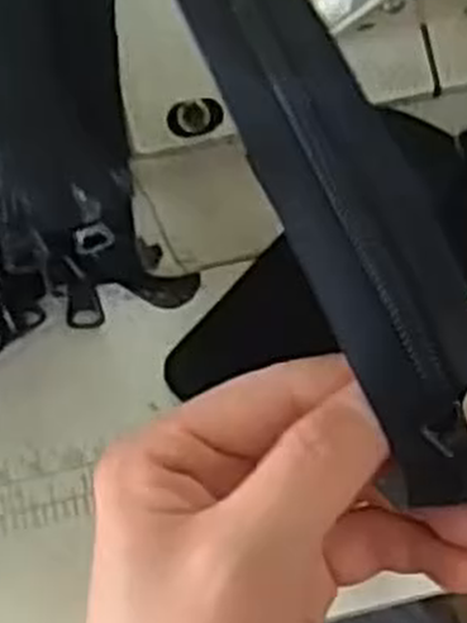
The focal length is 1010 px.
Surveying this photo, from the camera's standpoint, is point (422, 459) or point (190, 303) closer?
point (422, 459)

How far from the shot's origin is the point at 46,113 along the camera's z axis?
31.3 centimetres

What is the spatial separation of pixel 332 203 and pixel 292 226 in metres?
0.01

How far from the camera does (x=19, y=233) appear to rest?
284 mm

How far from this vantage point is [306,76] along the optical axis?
25.6 cm

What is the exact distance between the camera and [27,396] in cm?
32.4

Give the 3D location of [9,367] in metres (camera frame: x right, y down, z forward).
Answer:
(-0.070, 0.018, 0.327)

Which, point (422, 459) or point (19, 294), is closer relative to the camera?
point (422, 459)

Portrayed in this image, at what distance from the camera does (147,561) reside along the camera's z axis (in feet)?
0.74

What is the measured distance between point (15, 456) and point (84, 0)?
144 mm

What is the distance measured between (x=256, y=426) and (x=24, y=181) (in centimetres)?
11.1

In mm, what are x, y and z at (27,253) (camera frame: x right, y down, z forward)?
(-57, -16, 288)

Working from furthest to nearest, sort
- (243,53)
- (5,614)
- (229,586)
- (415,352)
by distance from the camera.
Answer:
(5,614), (243,53), (415,352), (229,586)

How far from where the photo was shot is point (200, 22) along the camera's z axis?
10.74 inches

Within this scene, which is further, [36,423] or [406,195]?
[36,423]

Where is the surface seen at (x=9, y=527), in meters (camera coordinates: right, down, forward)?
(-0.067, 0.066, 0.317)

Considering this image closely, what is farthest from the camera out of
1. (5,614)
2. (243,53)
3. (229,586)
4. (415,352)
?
(5,614)

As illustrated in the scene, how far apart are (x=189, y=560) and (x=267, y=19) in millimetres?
141

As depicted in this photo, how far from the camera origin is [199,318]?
32.1 centimetres

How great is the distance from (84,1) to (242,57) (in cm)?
8.3

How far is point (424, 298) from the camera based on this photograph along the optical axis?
232 mm

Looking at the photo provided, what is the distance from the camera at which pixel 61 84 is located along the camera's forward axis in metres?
0.32

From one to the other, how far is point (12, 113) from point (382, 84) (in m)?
0.11
